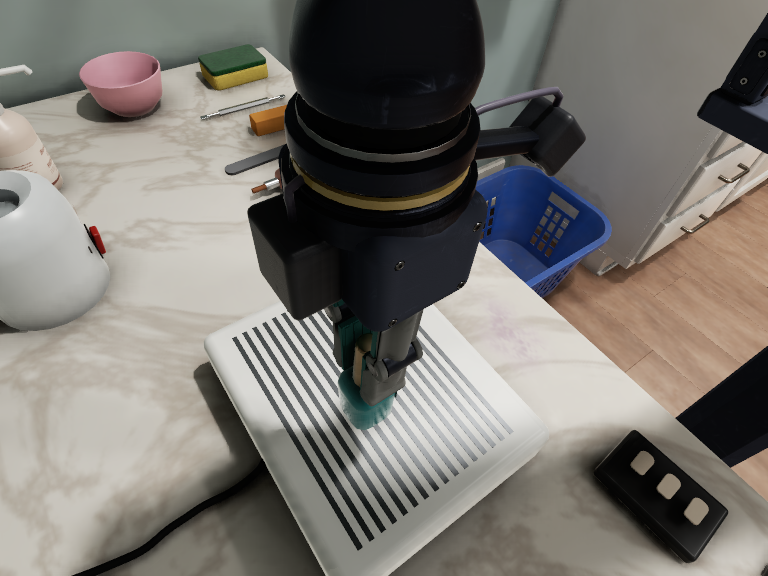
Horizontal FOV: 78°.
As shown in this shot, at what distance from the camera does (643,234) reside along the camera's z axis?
1.387 meters

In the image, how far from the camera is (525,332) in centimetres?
50.1

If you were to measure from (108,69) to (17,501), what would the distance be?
61.8 cm

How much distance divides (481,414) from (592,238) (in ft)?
3.896

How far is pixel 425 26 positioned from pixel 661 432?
0.453 metres

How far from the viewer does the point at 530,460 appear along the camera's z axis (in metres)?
0.416

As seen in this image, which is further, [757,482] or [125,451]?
[757,482]

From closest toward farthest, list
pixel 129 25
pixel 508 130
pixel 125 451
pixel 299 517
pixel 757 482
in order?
1. pixel 508 130
2. pixel 299 517
3. pixel 125 451
4. pixel 129 25
5. pixel 757 482

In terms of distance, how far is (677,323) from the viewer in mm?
1492

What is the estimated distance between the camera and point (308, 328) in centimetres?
42.4

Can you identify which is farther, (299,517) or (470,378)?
(470,378)

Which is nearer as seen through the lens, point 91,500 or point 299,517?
point 299,517

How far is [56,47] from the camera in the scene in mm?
714

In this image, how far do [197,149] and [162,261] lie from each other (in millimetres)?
212

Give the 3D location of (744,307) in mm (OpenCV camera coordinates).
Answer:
(1177, 64, 1548)

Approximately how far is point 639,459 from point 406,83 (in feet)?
1.303

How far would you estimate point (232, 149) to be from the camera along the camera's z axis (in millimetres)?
673

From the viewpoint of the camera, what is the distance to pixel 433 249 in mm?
159

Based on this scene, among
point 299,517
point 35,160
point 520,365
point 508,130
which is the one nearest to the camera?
point 508,130

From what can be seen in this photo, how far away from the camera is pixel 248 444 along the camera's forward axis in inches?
16.21

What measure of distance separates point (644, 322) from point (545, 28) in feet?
3.040

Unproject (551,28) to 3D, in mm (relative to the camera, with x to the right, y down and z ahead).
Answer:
(477, -739, 1350)

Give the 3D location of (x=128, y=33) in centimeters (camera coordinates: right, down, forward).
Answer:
(-40.7, -40.6, 75.6)
